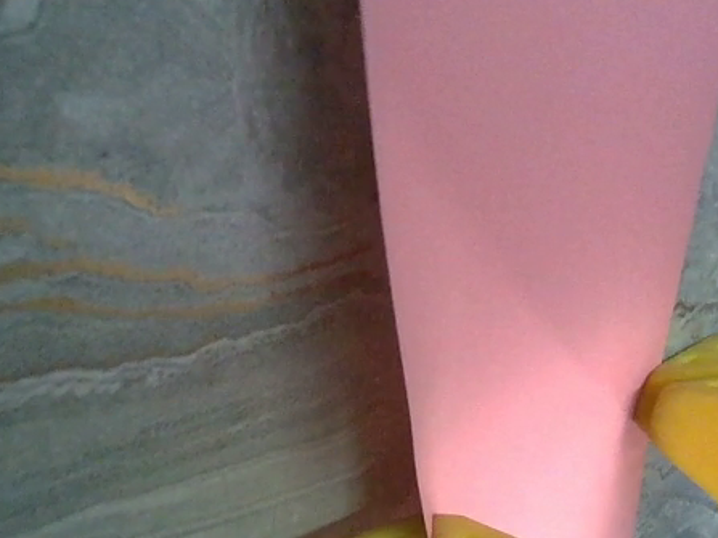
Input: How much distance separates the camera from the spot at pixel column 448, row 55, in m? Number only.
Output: 0.081
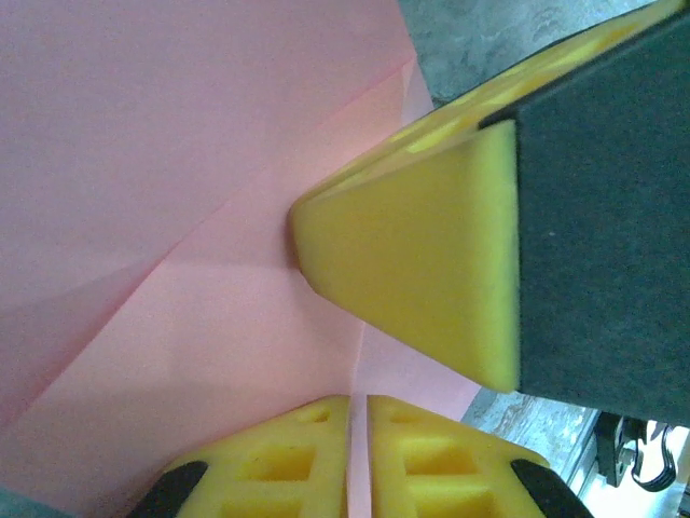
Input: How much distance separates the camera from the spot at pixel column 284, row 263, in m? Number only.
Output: 0.077
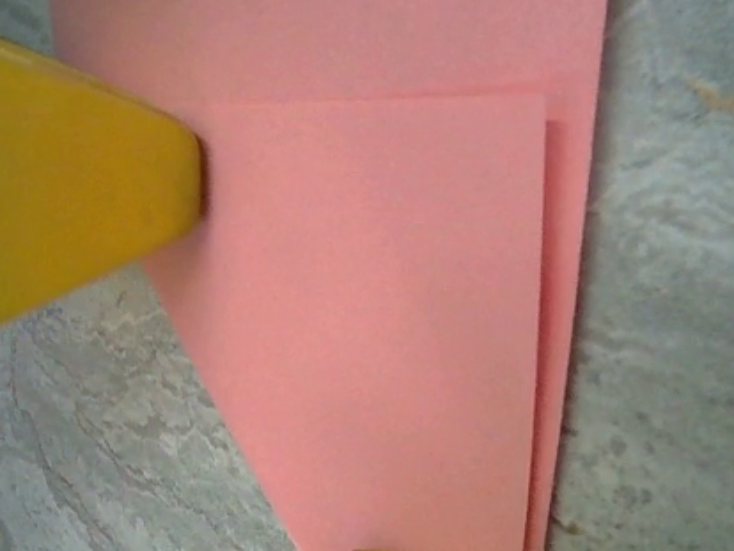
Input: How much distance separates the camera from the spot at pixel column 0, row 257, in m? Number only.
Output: 0.078
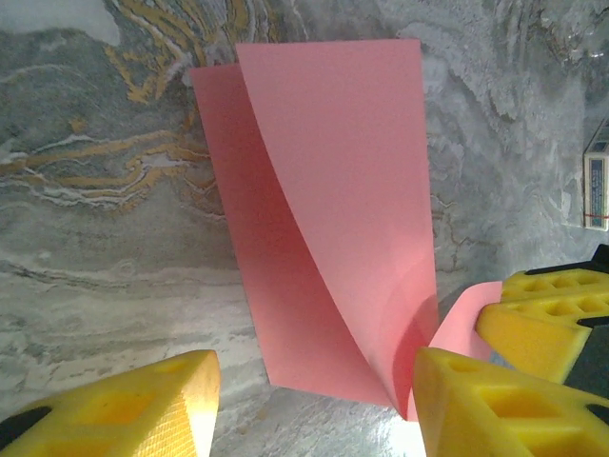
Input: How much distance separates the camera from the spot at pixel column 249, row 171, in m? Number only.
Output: 0.100
